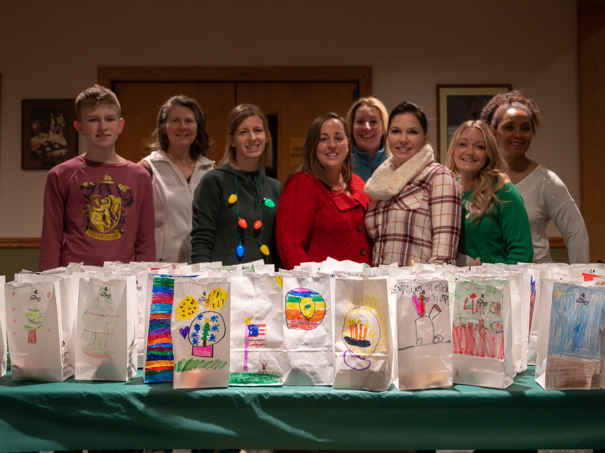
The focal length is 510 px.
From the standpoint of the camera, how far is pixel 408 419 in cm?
101

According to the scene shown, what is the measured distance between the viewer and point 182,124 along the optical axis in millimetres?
2474

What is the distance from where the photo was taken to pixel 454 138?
202cm

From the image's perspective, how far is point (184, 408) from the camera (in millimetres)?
1044

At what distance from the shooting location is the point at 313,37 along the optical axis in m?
4.00

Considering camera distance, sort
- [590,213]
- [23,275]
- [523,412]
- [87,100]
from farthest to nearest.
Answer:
[590,213] → [87,100] → [23,275] → [523,412]

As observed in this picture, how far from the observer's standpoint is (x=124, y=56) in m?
4.07

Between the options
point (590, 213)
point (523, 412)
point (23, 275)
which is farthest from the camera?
point (590, 213)

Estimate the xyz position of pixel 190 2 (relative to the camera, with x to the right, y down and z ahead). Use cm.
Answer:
(-88, -177, 406)

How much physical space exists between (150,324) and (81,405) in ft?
0.68

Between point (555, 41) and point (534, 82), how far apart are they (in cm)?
35

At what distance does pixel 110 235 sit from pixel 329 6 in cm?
277

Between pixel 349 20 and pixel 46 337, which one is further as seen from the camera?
pixel 349 20

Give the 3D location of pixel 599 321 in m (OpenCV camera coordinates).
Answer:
(0.60, 0.19, 1.00)

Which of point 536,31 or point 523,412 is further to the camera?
point 536,31

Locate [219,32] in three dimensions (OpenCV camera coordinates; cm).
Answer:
(-64, -152, 403)

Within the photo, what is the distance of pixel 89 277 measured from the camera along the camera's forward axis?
3.72 ft

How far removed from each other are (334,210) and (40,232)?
3.02 meters

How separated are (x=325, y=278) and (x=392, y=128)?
3.44ft

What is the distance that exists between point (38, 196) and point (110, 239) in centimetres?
242

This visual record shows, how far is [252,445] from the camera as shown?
1.05m

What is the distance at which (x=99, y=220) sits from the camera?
6.92 feet

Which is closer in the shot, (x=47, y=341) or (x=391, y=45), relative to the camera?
(x=47, y=341)
